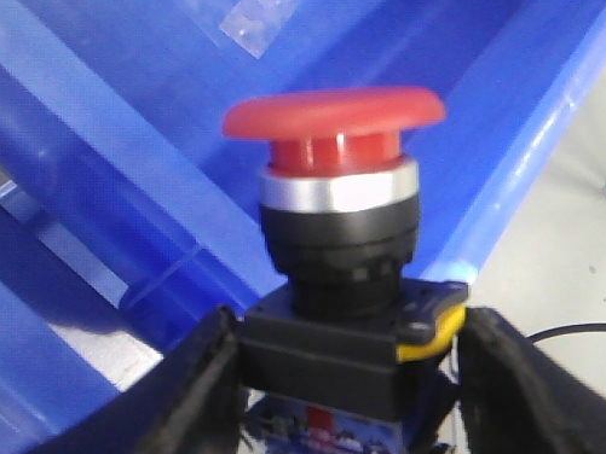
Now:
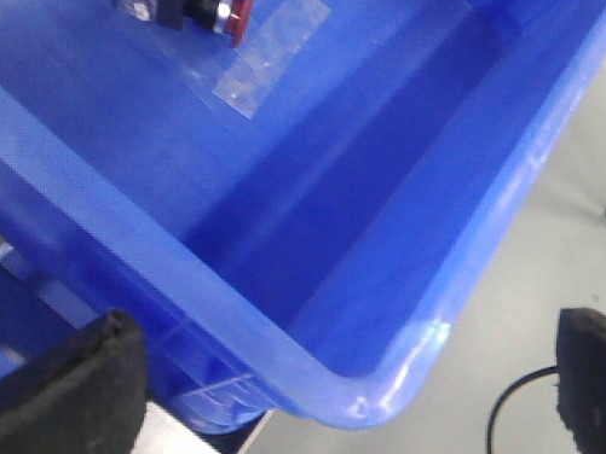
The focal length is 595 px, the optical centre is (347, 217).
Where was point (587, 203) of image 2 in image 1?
[589, 176]
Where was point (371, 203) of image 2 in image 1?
hidden
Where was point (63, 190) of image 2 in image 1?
[61, 97]
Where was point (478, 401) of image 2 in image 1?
hidden
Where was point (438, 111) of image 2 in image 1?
[454, 62]
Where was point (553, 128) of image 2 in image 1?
[589, 70]
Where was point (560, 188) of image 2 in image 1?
[563, 159]
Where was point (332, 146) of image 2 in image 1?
hidden
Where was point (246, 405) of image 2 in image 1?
hidden
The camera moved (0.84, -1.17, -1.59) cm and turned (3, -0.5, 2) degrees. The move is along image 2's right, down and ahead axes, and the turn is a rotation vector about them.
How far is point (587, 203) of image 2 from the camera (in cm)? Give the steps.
In image 1: (589, 176)
Lens distortion: small
With the camera's turn undone = (589, 176) rotated by (-3, 0.5, -2) degrees = (593, 199)
Shift in x = 593 - 587 = 6 px, too small to triangulate
Estimated depth ≈ 144.0 cm
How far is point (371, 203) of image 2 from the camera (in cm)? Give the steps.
In image 1: hidden, so can't triangulate
Estimated depth ≈ 39.4 cm
